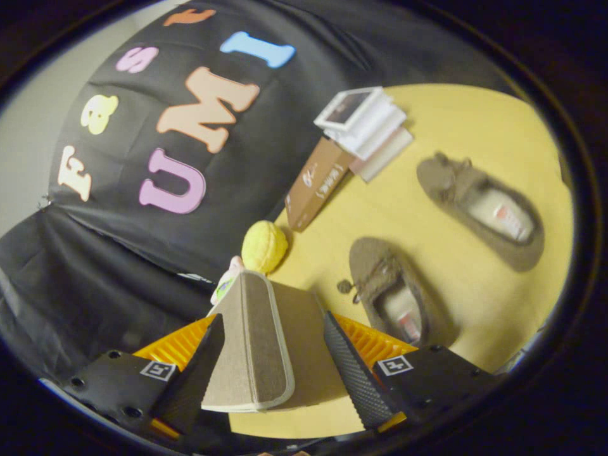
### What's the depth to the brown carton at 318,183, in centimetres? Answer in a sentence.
From where the picture was taken, the brown carton at 318,183 is about 51.4 centimeters away.

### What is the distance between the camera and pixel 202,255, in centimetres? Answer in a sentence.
The range from the camera to pixel 202,255 is 101.3 centimeters.

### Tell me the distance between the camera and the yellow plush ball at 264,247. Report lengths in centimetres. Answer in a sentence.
The picture puts the yellow plush ball at 264,247 at a depth of 55.3 centimeters.

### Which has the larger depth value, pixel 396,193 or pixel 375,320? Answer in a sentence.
Of pixel 396,193 and pixel 375,320, the more distant from the viewpoint is pixel 396,193.

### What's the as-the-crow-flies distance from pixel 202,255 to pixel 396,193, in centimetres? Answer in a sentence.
The 3D distance between pixel 202,255 and pixel 396,193 comes to 99.5 centimeters.

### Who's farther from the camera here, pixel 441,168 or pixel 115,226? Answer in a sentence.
Comparing pixel 441,168 with pixel 115,226, the object at greater depth is pixel 115,226.

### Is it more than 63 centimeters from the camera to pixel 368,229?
No.

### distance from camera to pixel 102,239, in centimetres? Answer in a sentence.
From the lens, pixel 102,239 is about 73.2 centimeters away.

